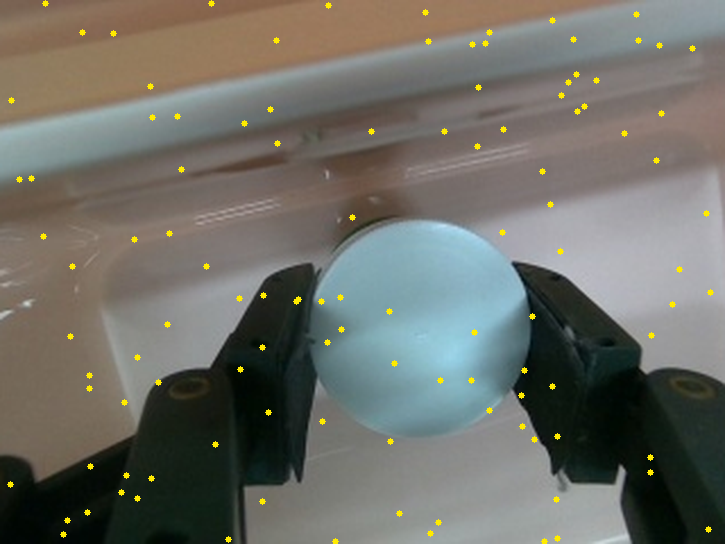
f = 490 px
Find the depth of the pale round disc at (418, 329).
I'd say 86 mm.
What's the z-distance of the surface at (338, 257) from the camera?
Depth: 85 mm.
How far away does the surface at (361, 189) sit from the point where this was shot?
Looks like 151 mm.
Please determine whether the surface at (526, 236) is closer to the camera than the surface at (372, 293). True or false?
false
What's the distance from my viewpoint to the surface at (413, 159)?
It's about 150 mm away.
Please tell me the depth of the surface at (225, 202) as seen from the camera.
I'd say 148 mm.
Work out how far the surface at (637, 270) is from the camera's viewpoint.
164 mm, roughly.
